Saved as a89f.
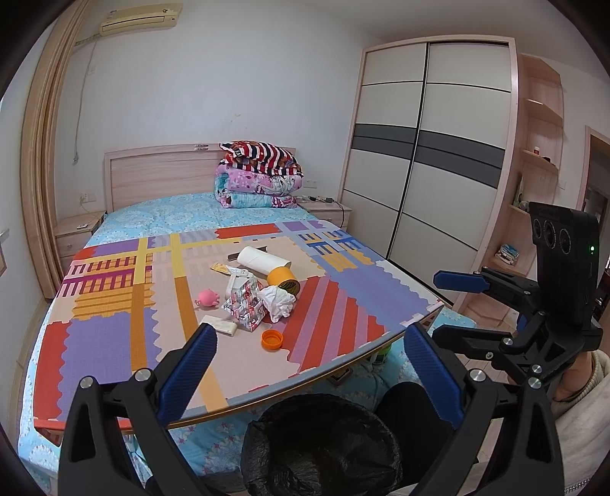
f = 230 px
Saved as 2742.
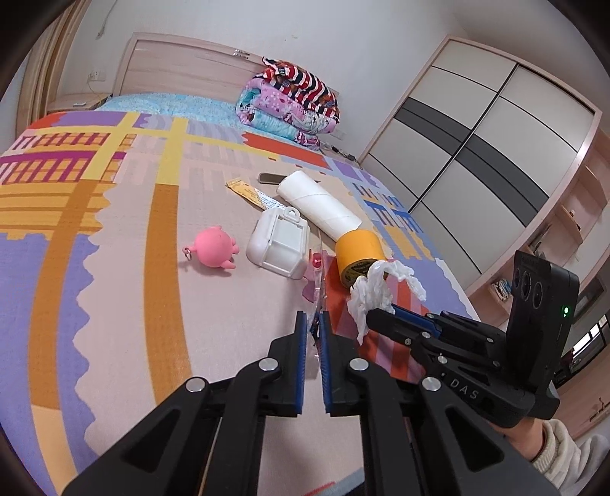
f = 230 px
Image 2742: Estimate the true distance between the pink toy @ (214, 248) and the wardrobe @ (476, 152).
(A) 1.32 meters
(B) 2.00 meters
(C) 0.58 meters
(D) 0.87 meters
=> (B)
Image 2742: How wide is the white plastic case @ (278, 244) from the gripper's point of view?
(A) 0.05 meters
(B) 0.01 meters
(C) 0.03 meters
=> (A)
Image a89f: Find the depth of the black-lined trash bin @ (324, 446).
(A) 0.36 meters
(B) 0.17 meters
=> (A)
